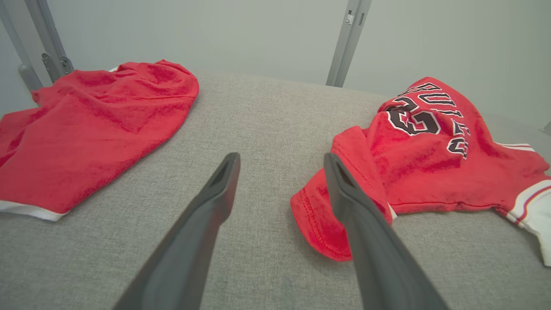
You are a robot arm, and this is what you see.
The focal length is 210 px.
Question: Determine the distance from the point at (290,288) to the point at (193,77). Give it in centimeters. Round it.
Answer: Roughly 31 centimeters in a straight line.

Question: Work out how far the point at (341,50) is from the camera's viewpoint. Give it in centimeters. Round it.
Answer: Roughly 71 centimeters.

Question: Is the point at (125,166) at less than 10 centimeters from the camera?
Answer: nope

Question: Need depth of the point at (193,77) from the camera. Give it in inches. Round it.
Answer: Approximately 13 inches.

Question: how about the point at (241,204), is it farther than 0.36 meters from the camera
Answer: nope

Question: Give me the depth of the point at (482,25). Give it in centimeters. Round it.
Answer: 65 centimeters from the camera.

